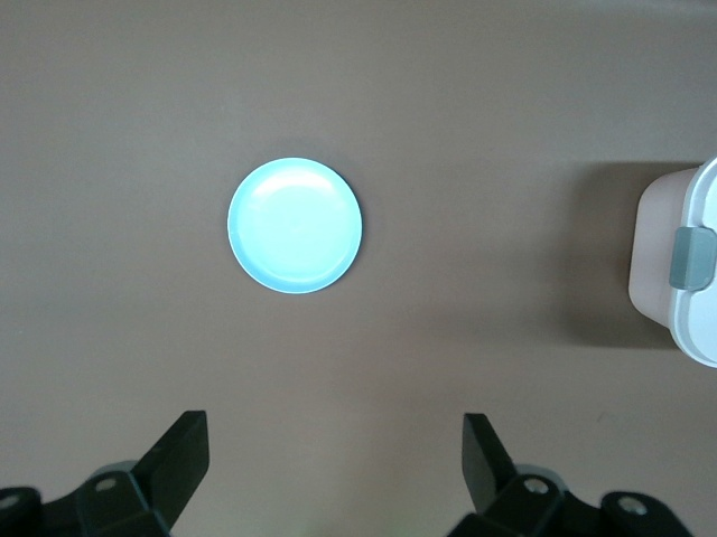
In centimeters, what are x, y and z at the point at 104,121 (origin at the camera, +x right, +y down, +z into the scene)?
(-35.8, -21.2, 59.9)

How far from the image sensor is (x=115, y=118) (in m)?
0.60

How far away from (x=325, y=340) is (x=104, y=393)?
0.36 meters

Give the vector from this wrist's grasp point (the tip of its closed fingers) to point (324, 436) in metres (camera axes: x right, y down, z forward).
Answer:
(-0.047, 0.188, 0.497)

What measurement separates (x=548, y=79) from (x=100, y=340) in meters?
0.74

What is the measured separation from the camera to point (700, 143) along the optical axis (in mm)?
567

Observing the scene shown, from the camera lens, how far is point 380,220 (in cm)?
60.3

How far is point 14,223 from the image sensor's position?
0.63 m

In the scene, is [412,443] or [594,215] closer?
[594,215]

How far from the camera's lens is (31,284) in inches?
25.32

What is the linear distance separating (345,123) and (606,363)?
502 mm

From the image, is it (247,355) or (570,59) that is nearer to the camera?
(570,59)

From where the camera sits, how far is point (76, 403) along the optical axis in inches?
26.45

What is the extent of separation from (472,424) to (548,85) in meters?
0.56

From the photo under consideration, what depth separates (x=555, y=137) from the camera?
1.883 feet

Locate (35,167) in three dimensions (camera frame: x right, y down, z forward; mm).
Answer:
(-466, -152, 614)

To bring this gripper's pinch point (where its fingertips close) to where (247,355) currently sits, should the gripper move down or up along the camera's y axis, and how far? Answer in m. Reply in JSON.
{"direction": "down", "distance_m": 0.060}

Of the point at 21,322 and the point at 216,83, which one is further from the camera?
the point at 21,322

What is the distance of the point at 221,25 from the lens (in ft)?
1.87

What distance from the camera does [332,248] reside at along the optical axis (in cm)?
60.7

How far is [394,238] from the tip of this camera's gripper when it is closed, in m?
0.46

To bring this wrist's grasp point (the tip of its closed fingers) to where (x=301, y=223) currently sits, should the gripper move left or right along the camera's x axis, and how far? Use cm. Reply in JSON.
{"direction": "left", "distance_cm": 7.3}

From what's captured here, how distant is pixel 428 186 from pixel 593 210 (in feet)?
0.74

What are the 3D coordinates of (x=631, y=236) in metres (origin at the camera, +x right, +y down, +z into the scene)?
(0.369, -0.050, 0.590)

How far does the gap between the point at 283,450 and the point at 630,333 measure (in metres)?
0.54
